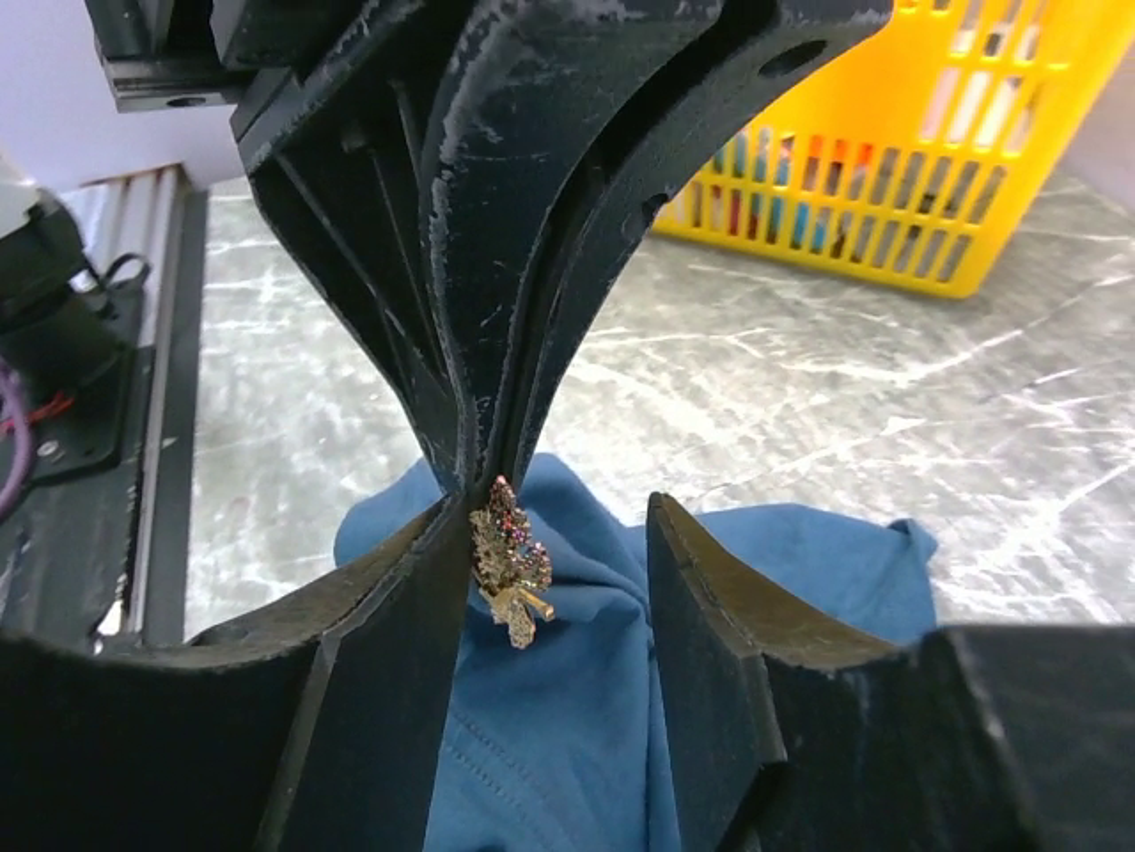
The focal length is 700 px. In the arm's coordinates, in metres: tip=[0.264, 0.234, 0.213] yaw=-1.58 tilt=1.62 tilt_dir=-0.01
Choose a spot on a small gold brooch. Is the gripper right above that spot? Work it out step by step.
Small gold brooch: at (509, 565)
Spot straight below the gripper: (555, 508)
Error right in the image ~ -0.010 m
Error up in the image ~ -0.012 m
Image right, in the arm's axes = (cos(yaw), sin(yaw)) = (cos(-1.58), sin(-1.58)) = (-0.009, -1.000)
Image up, in the arm's axes = (-sin(yaw), cos(yaw)) = (1.000, -0.009)
Move = error right * image right + error up * image up = -0.010 * (-0.009, -1.000) + (-0.012) * (1.000, -0.009) = (-0.012, 0.010) m
New position = tip + move = (0.264, 0.234) + (-0.012, 0.010) = (0.252, 0.244) m
Length of the move = sqrt((-0.012)**2 + 0.010**2) = 0.016 m
Lined up (within 0.02 m)? 0.016 < 0.02, so yes
